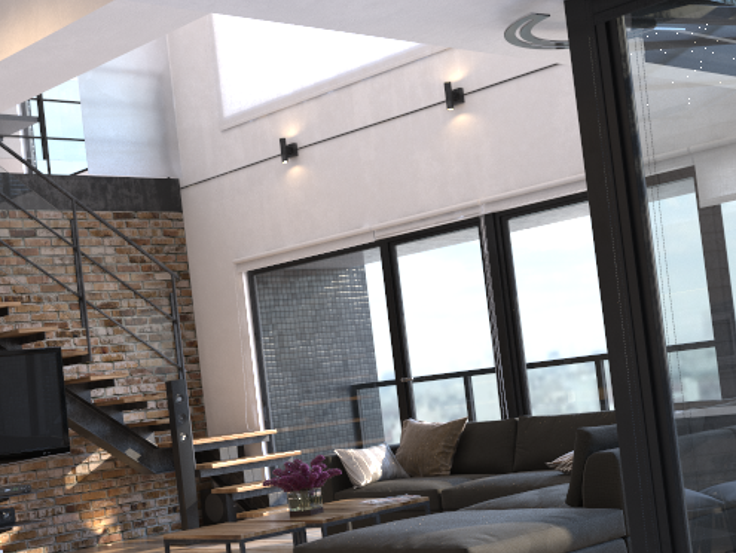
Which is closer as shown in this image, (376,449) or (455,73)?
(376,449)

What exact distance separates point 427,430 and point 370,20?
15.9ft

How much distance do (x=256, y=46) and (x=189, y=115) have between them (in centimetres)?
101

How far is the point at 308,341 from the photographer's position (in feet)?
33.8

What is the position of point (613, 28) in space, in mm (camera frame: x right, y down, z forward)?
(717, -722, 3913)

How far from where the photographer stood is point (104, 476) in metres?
10.4

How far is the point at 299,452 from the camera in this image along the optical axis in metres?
10.3

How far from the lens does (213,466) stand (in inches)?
381

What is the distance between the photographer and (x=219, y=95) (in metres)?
10.9

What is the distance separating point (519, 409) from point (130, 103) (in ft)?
14.4

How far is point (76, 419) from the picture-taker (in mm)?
9721

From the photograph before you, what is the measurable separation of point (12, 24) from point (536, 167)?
15.5 ft

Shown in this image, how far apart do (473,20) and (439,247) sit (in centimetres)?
525

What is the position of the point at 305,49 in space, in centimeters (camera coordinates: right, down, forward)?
(-48, -172, 1012)

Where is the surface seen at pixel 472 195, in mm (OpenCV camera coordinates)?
(704, -546, 8979)

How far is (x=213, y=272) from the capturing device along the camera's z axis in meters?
11.0

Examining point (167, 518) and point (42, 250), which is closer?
point (42, 250)

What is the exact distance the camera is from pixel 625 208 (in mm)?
3872

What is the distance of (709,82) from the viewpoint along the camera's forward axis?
146 inches

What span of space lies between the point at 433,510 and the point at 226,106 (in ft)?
14.6

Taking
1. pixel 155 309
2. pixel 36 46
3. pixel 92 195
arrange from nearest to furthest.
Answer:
pixel 36 46
pixel 155 309
pixel 92 195

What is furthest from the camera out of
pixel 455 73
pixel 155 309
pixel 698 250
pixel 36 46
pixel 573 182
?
pixel 155 309

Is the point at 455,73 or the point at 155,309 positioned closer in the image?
the point at 455,73
